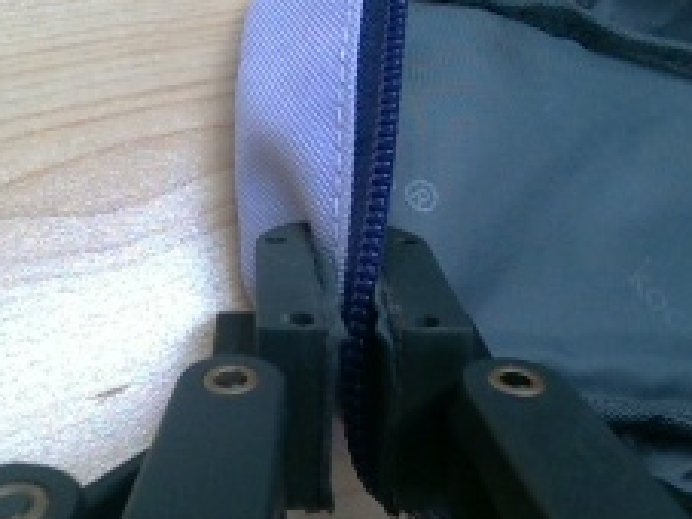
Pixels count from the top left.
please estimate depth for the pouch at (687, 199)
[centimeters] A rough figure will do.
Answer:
16 centimeters
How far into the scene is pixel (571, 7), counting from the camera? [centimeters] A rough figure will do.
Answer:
16 centimeters
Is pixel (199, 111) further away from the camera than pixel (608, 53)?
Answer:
no
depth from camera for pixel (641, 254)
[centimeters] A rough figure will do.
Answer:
14 centimeters
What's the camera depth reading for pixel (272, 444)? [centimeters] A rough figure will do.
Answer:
6 centimeters
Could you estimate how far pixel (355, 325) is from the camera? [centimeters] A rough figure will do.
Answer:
9 centimeters
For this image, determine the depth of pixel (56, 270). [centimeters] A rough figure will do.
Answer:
10 centimeters
